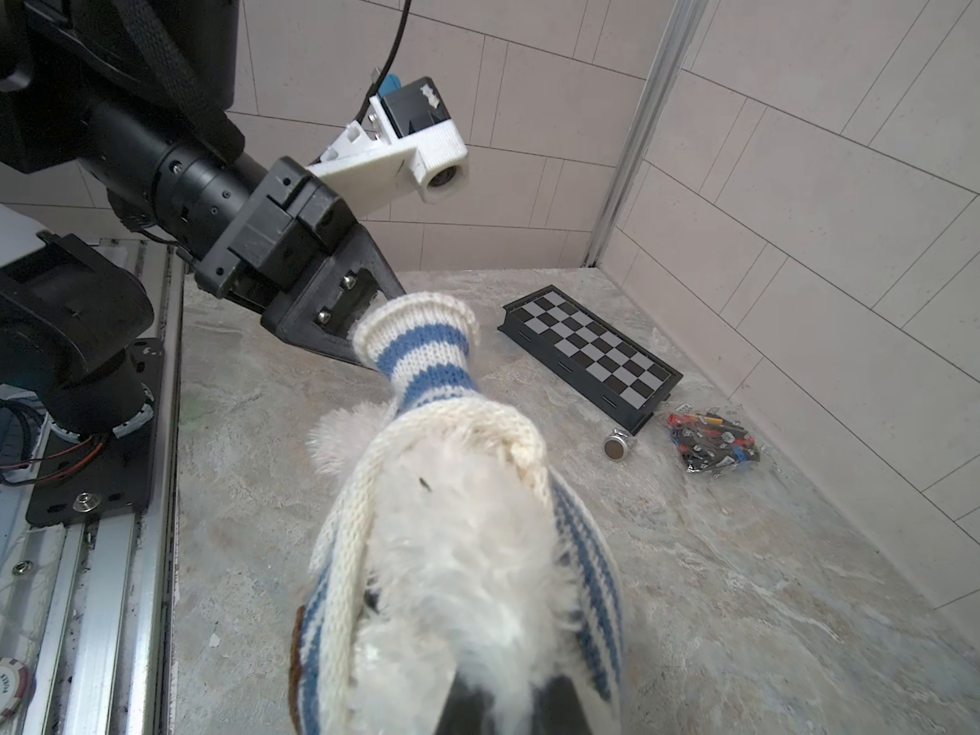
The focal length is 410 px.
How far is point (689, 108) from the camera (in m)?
0.68
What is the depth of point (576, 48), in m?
0.64
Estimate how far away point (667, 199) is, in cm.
74.1
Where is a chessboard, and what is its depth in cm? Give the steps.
Pixel: (598, 361)
Opposite edges: (518, 300), (657, 404)
Span in the image = √((657 − 518)² + (404 − 300)²) = 174 px
True span ≈ 24.5 cm
Depth = focal length × true span / span in the image = 410 × 24.5 / 174 = 57.7 cm
